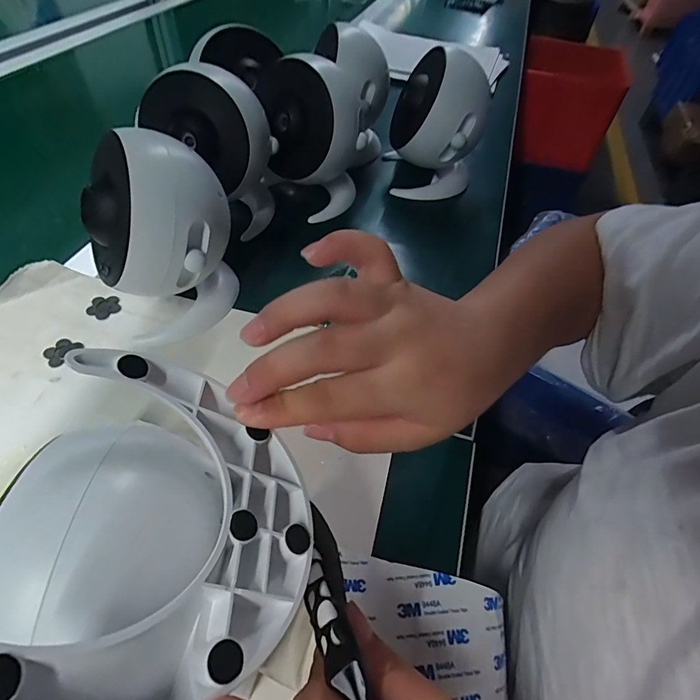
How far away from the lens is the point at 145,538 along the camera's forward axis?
15.4cm

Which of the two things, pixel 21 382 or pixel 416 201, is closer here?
pixel 21 382

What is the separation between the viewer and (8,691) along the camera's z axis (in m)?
0.098

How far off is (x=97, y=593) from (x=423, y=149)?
1.587ft

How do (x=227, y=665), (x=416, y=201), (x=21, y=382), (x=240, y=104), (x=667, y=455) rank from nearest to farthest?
(x=227, y=665) < (x=667, y=455) < (x=21, y=382) < (x=240, y=104) < (x=416, y=201)

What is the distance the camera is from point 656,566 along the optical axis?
0.642ft

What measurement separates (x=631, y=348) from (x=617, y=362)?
1.6 centimetres

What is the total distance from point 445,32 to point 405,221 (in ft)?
3.452

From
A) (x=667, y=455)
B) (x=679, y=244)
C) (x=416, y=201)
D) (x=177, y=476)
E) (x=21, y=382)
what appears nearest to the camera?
(x=177, y=476)

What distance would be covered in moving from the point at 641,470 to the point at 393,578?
144 millimetres

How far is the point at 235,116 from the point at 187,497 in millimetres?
331

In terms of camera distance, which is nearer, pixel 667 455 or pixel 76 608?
pixel 76 608

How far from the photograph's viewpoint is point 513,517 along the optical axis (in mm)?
378

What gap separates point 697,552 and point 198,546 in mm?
208

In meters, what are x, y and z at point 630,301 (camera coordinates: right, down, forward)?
(0.171, -0.029, 0.261)

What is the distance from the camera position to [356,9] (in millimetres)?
1176

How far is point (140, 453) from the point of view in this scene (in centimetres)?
17.1

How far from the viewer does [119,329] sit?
354 millimetres

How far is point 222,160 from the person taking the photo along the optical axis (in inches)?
15.29

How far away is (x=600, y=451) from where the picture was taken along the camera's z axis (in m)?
0.253

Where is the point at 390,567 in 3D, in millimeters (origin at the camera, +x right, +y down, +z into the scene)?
(23, 124, 245)

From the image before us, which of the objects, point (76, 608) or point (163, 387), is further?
point (163, 387)

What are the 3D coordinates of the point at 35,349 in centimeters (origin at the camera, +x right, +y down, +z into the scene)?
(-24.3, -0.1, 33.2)
